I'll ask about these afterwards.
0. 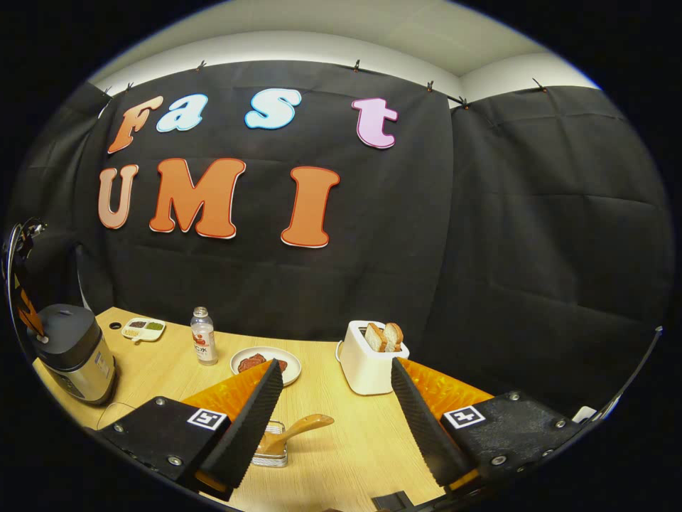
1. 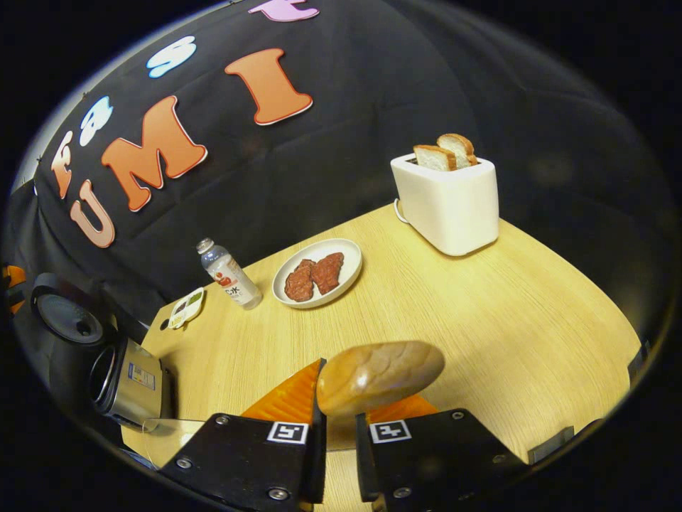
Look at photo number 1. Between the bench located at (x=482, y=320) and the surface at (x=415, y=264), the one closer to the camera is the bench located at (x=482, y=320).
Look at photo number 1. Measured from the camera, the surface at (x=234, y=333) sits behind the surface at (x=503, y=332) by 21 centimetres.
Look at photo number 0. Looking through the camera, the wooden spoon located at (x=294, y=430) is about 33 centimetres away.
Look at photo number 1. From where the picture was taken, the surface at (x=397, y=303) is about 34 centimetres away.
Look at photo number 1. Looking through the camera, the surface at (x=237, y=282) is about 45 centimetres away.
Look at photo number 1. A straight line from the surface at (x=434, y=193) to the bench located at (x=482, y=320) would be 21 centimetres long.
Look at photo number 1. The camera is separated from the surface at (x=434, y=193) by 31 centimetres.
